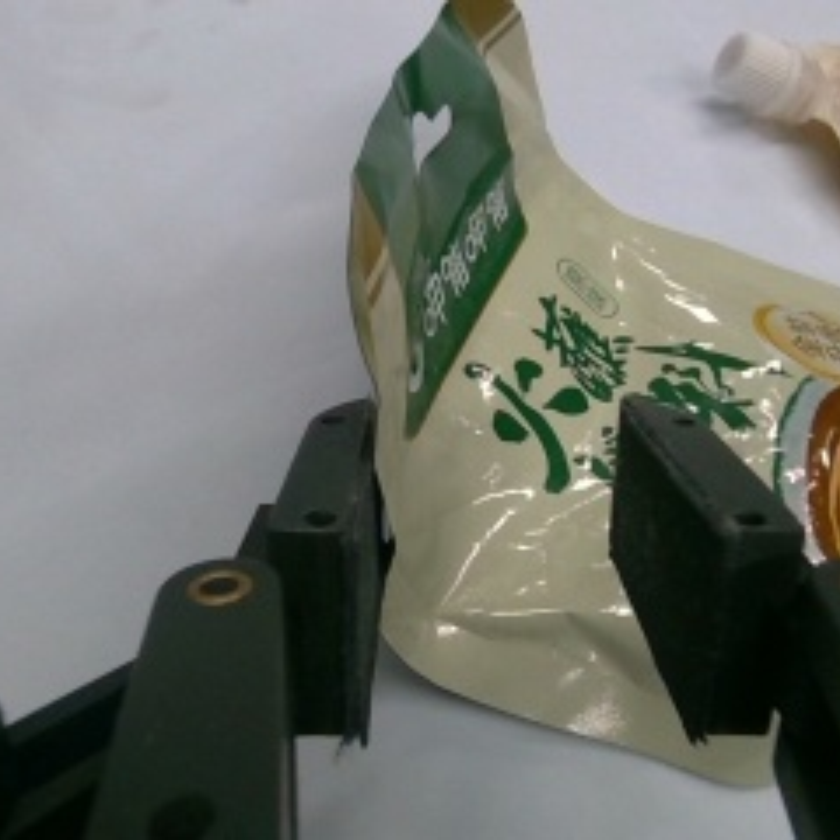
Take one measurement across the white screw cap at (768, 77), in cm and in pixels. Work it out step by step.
Actual size ≈ 2.9 cm
Endpoints: (715, 62), (816, 91)
Size in pixels = √((816 - 715)² + (91 - 62)²) = 105 px
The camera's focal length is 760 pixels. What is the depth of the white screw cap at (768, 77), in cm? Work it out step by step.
Distance = focal length · actual size / size in pixels = 760 · 2.9 / 105 = 21.0 cm
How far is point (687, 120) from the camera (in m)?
0.220
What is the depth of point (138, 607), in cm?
12.2
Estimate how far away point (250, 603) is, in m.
0.065
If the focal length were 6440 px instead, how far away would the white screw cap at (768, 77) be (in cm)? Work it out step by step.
Distance = focal length · actual size / size in pixels = 6440 · 2.9 / 105 = 177.9 cm
